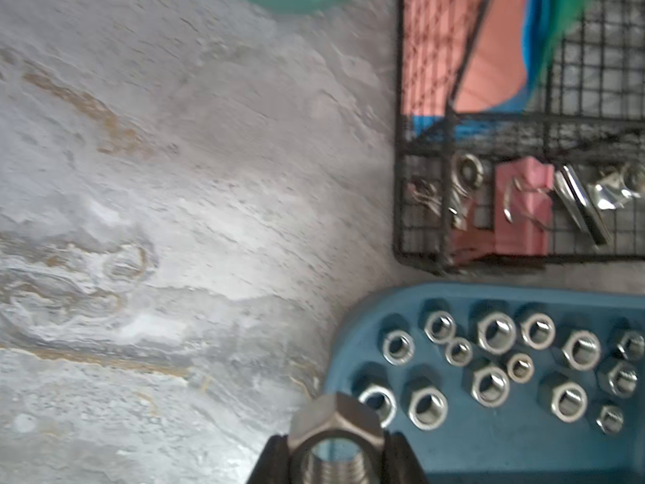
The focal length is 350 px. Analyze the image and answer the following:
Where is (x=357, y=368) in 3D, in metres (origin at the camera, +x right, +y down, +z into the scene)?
(0.021, 0.070, 0.203)

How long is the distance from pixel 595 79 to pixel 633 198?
0.242 ft

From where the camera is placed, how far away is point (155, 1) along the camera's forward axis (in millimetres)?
190

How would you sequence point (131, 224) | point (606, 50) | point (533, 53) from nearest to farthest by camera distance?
point (533, 53) → point (131, 224) → point (606, 50)

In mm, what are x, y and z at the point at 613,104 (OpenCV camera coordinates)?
(185, -82, 214)

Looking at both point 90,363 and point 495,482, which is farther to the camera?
point 495,482

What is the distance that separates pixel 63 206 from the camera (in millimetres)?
189

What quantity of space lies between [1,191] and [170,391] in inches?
5.17

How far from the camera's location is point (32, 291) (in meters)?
0.189

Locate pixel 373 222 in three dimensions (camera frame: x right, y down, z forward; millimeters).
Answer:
(31, -11, 205)

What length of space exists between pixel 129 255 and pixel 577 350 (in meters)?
0.275

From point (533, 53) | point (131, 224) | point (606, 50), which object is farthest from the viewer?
point (606, 50)

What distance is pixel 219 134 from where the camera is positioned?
0.640 ft

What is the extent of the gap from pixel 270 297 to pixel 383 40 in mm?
153

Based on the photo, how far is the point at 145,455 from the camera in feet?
0.645

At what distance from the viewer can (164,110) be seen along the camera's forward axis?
0.192 m

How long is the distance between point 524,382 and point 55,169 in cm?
29.5

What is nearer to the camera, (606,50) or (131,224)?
(131,224)

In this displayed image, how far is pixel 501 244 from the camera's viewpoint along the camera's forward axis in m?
0.194

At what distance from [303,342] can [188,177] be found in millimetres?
108

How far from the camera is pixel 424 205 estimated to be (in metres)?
0.190

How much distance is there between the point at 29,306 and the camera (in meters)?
0.189
